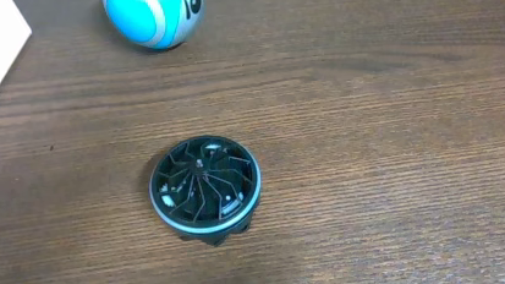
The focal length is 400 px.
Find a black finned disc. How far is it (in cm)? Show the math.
Pixel: (204, 190)
Opposite edges: (151, 184), (259, 188)
Apparent span = √((259 - 151)² + (188 - 184)²) = 108 px
True span ≈ 5.2 cm
Depth = focal length × true span / apparent span = 400 × 5.2 / 108 = 19.3 cm
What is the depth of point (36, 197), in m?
0.210
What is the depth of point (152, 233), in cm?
19.9
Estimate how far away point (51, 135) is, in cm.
23.1
